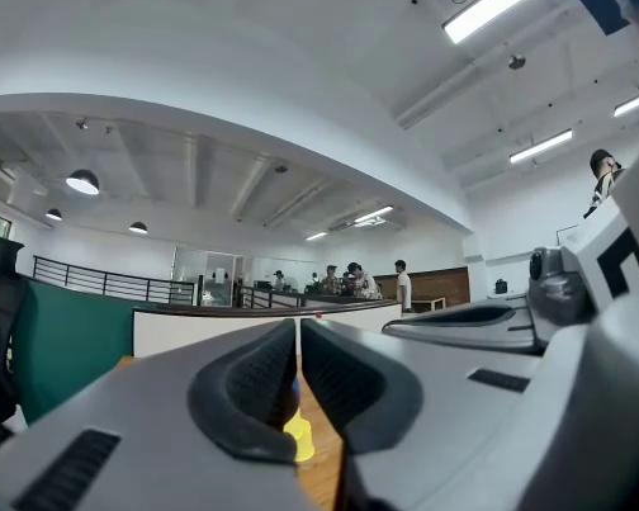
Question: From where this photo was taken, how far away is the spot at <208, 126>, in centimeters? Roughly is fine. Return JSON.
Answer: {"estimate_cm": 95}

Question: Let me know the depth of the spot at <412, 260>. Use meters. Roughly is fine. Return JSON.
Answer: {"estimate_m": 5.07}

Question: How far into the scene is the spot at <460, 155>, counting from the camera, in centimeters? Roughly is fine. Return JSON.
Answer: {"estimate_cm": 305}

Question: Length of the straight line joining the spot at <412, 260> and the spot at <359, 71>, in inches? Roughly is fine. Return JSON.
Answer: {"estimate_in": 179}

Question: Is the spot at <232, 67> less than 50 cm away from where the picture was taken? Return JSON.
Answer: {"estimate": false}

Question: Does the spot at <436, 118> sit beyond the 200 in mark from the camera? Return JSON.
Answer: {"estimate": false}

